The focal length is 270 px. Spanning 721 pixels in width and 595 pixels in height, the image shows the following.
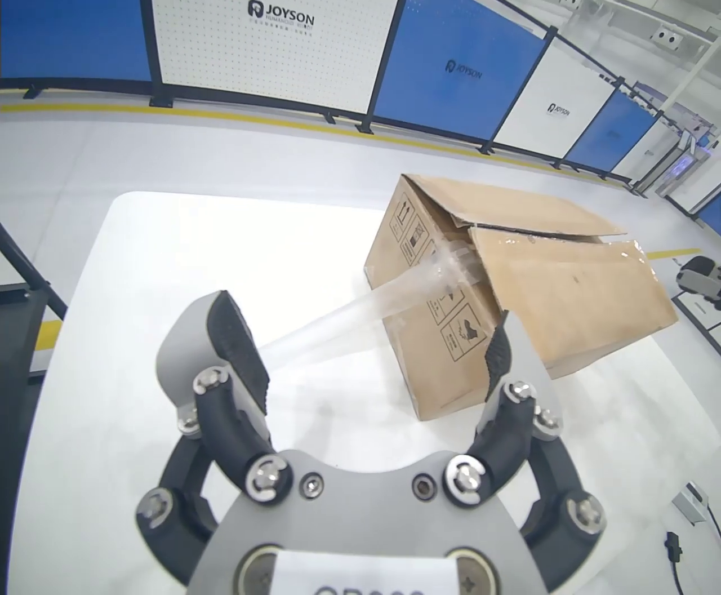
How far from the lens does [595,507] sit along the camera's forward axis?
6.0 centimetres

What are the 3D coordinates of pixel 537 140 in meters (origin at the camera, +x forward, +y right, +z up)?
(2.778, 1.825, 1.691)

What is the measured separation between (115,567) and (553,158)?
13.647 ft

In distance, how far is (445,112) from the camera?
2312 mm

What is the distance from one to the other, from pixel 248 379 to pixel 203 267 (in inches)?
12.40

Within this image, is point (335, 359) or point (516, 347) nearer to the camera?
point (516, 347)

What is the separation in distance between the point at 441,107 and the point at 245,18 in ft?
5.193

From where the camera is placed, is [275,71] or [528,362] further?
[275,71]

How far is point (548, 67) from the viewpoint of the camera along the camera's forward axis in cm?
219.0

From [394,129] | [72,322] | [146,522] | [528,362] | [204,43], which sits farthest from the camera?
[394,129]

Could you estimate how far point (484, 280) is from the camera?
229mm

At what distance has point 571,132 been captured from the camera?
2.793 m

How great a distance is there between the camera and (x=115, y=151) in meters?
1.260

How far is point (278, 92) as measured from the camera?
72.63 inches

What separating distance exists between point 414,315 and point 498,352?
7.77 inches

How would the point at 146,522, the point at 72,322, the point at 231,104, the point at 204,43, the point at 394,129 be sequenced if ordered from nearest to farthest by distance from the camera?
the point at 146,522, the point at 72,322, the point at 204,43, the point at 231,104, the point at 394,129

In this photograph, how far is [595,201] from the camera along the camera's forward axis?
290.6cm

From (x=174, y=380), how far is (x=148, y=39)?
2.321 meters

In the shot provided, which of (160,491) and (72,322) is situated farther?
(72,322)

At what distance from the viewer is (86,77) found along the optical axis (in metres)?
1.398

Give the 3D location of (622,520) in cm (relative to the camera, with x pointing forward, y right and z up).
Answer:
(30.1, 32.6, -28.4)

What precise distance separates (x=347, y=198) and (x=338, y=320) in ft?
4.857

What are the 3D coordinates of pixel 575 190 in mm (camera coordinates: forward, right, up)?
(2914, 2348, 1205)
